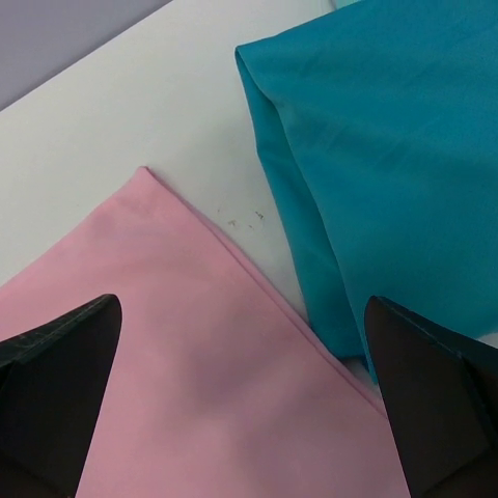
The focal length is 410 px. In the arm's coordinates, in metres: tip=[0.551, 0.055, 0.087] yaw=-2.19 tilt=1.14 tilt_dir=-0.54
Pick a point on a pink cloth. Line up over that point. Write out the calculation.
Pink cloth: at (227, 404)
Going straight down, the gripper lands at: (258, 318)
Error right in the picture ≈ -0.016 m
Error up in the picture ≈ -0.045 m
Picture right, in the arm's axes = (cos(yaw), sin(yaw)) = (cos(-2.19), sin(-2.19)) = (-0.580, -0.814)
Picture up, in the arm's axes = (-sin(yaw), cos(yaw)) = (0.814, -0.580)
Move = error right × picture right + error up × picture up = -0.016 × (-0.580, -0.814) + (-0.045) × (0.814, -0.580) = (-0.027, 0.039) m
Target = tip + move = (0.551, 0.055) + (-0.027, 0.039) = (0.524, 0.094) m
Distance to move = √((-0.027)² + 0.039²) = 0.047 m
Lined up before moving (within 0.02 m)? 0.047 ≥ 0.02, so no
